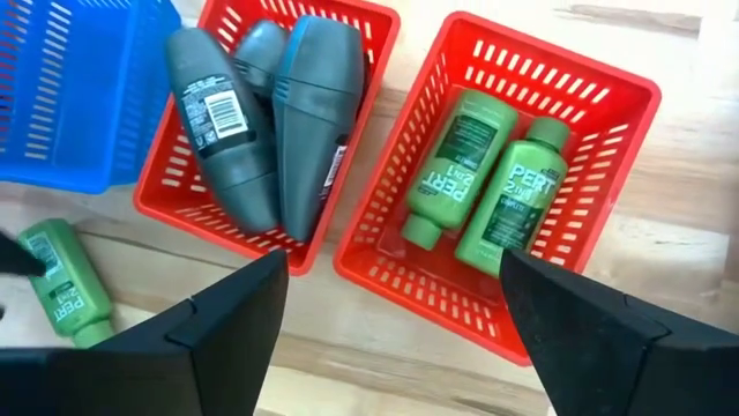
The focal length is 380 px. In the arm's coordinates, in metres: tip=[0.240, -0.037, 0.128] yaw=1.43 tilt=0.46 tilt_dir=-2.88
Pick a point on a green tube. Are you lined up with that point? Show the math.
Green tube: at (480, 121)
Going straight down, the gripper lands at: (422, 247)
Offset right in the picture ≈ 0.035 m
Offset up in the picture ≈ 0.075 m
Picture right, in the arm's axes = (cos(yaw), sin(yaw)) = (cos(1.43), sin(1.43)) = (0.140, 0.990)
Picture up, in the arm's axes = (-sin(yaw), cos(yaw)) = (-0.990, 0.140)
Move = offset right · picture right + offset up · picture up = 0.035 · (0.140, 0.990) + 0.075 · (-0.990, 0.140) = (-0.069, 0.045) m
Target = tip + move = (0.240, -0.037) + (-0.069, 0.045) = (0.171, 0.008) m
Distance to move = √((-0.069)² + 0.045²) = 0.082 m
Lined up (within 0.02 m)? 0.082 ≥ 0.02, so no
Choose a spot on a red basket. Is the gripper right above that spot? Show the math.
Red basket: at (486, 58)
Going straight down, the gripper lands at: (422, 247)
Offset right in the picture ≈ 0.038 m
Offset up in the picture ≈ 0.110 m
Picture right, in the arm's axes = (cos(yaw), sin(yaw)) = (cos(1.43), sin(1.43)) = (0.140, 0.990)
Picture up, in the arm's axes = (-sin(yaw), cos(yaw)) = (-0.990, 0.140)
Move = offset right · picture right + offset up · picture up = 0.038 · (0.140, 0.990) + 0.110 · (-0.990, 0.140) = (-0.104, 0.053) m
Target = tip + move = (0.240, -0.037) + (-0.104, 0.053) = (0.136, 0.016) m
Distance to move = √((-0.104)² + 0.053²) = 0.117 m
Lined up (within 0.02 m)? 0.117 ≥ 0.02, so no
